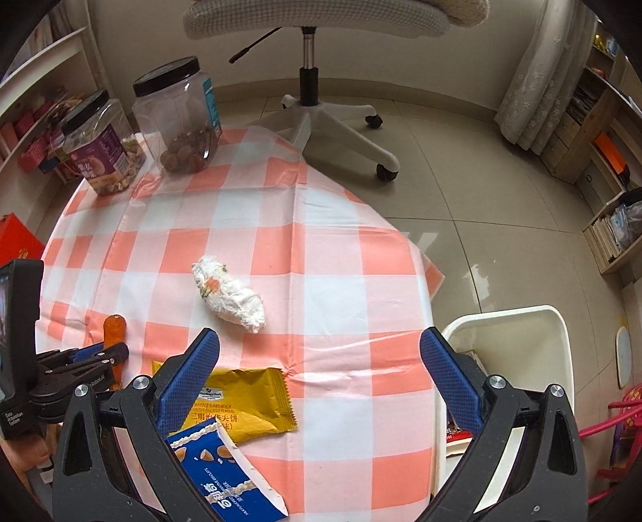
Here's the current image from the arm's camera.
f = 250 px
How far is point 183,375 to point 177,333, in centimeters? ~15.8 centimeters
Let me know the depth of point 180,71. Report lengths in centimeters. ~19.0 centimeters
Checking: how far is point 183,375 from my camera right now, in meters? ~0.073 meters
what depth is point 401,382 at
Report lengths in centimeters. ~18.6 centimeters
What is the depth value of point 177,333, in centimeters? ~20.2 centimeters
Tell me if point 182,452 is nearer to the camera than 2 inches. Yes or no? no
